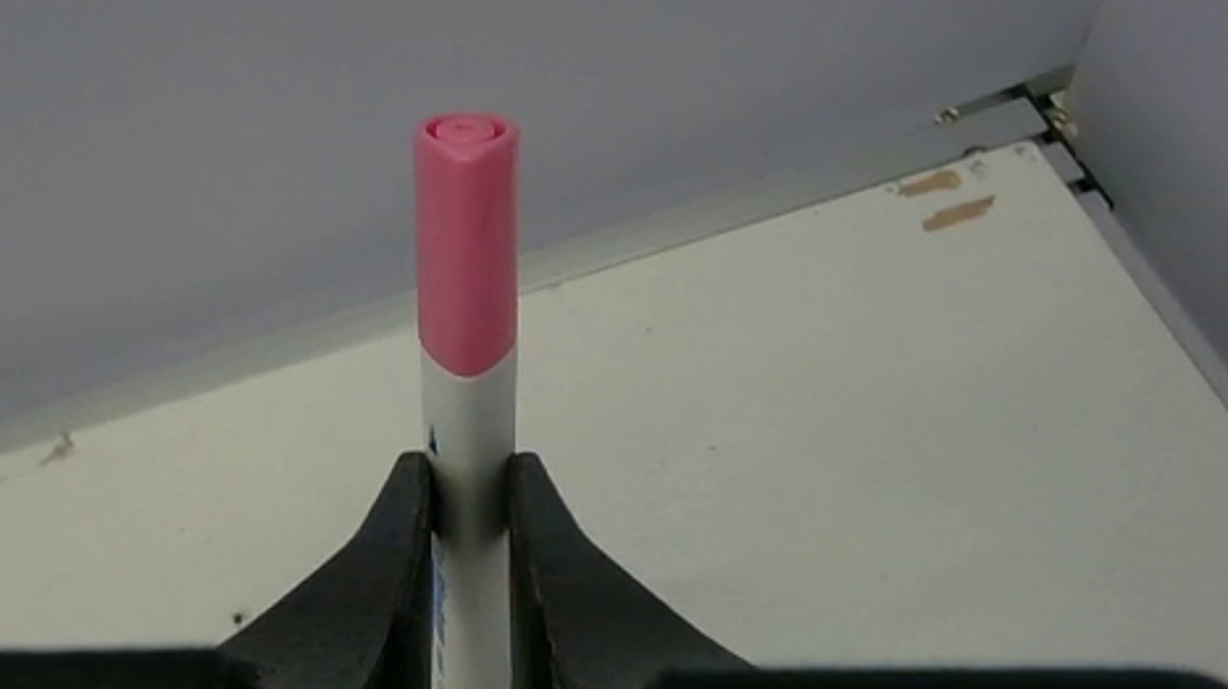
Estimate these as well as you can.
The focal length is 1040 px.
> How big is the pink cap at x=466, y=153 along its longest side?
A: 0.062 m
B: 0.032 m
B
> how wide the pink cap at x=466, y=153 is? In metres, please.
0.012 m
